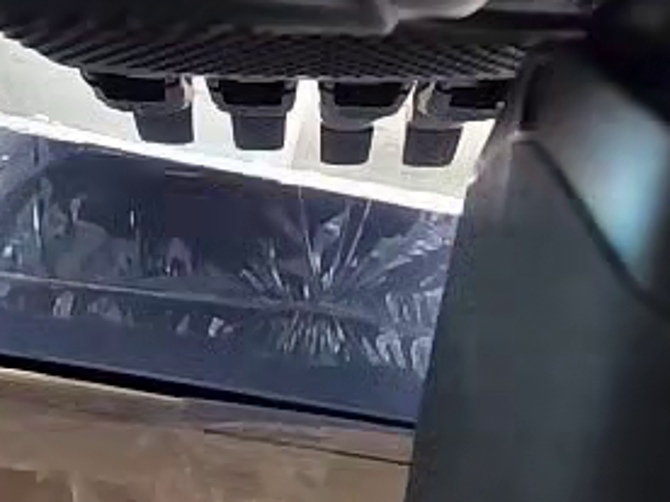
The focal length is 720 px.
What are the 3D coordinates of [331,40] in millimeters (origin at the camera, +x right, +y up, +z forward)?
(0, 21, 69)

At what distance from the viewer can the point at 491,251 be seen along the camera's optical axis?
0.062m

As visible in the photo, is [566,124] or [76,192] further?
[76,192]

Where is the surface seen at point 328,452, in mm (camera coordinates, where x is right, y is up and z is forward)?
(-1, -38, 141)

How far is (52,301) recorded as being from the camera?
0.439 ft

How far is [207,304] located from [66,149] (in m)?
0.042

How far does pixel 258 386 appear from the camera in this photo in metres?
0.136

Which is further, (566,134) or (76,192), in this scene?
(76,192)

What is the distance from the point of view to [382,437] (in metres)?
0.139

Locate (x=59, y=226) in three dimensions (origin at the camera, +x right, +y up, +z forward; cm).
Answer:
(-5.3, 0.5, 13.9)

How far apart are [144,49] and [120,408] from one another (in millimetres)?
82

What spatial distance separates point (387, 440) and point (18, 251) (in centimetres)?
7.8

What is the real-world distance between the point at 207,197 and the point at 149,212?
0.46 inches

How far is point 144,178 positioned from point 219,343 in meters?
0.036

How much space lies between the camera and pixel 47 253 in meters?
0.137

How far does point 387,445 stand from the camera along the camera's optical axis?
5.48 inches

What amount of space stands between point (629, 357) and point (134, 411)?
0.347 ft

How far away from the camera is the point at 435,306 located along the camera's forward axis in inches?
5.76

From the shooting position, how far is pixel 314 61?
7.5 cm

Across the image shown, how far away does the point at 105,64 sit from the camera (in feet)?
0.272
